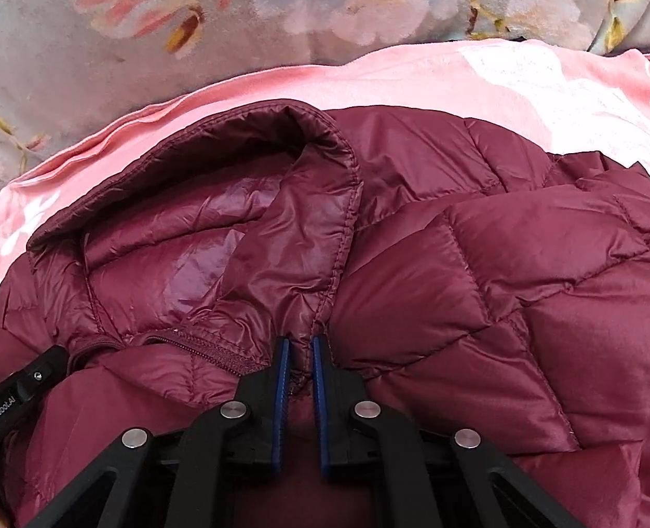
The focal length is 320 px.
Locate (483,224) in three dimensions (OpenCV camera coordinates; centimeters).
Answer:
(6.0, -1.5, 11.1)

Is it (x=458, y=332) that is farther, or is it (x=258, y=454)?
(x=458, y=332)

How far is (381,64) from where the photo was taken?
10.15 inches

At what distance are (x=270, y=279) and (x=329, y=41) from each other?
0.27 metres

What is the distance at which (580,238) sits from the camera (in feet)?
0.31

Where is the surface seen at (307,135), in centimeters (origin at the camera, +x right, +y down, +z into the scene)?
(-0.7, -5.4, 12.8)

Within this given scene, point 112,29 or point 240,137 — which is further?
point 112,29

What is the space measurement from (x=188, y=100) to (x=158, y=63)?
55 millimetres

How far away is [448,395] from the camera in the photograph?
93 millimetres

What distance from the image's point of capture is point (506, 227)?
0.350ft

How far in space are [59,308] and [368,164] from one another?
0.20 meters

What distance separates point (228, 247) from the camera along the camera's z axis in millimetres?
148

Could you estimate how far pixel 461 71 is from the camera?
23.0 cm

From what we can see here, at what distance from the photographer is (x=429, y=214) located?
121 mm

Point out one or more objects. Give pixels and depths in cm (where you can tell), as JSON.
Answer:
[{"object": "zipper", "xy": [201, 341]}, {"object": "jacket", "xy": [538, 274], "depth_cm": 9.4}, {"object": "pink blanket", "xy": [538, 77], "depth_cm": 20.4}]

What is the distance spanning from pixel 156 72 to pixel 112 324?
25.5 centimetres

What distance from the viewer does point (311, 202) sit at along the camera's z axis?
0.402ft

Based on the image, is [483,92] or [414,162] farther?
[483,92]
